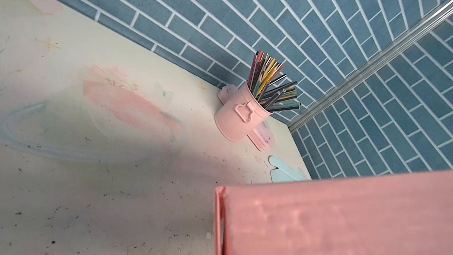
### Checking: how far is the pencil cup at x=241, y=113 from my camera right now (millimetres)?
around 500 mm

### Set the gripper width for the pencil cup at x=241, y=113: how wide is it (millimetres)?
around 114 mm

